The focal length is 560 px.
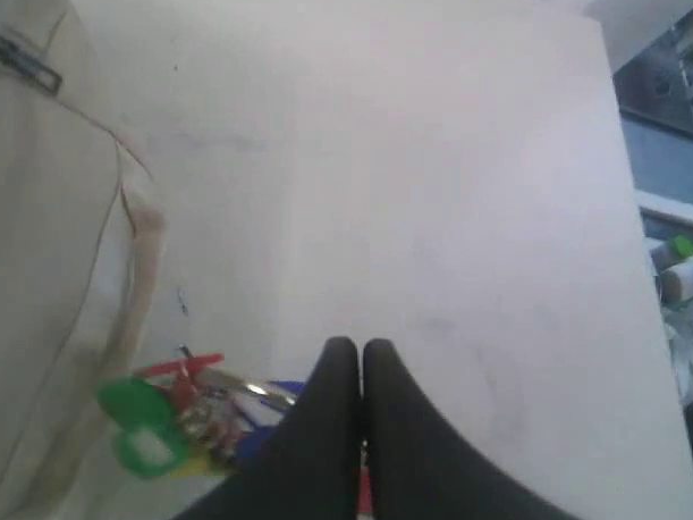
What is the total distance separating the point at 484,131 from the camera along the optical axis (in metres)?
0.452

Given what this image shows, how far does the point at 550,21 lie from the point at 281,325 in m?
0.430

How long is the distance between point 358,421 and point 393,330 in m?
0.250

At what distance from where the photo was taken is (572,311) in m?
0.405

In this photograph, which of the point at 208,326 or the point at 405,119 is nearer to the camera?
the point at 208,326

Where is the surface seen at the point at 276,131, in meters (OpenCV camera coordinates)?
(-0.048, -0.088, 0.380)

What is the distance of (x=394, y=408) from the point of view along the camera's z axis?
8.8 cm

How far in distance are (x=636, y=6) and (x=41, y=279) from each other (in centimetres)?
68.4

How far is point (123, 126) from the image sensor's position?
1.124ft

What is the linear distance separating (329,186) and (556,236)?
0.605ft

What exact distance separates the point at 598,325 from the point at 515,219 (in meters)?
0.096

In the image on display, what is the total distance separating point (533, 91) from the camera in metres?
0.495

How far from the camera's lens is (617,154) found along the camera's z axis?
0.499m

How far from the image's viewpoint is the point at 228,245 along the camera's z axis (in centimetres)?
33.4

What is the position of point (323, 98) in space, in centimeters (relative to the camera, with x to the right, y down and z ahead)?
(-1.7, -11.9, 40.7)

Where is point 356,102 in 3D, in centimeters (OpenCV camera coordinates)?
(0.8, -11.9, 41.7)

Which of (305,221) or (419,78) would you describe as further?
(419,78)

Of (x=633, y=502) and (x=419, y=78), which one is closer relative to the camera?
(x=633, y=502)

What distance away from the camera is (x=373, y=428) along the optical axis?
0.286 ft

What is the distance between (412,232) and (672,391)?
0.720ft

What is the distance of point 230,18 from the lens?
408 millimetres
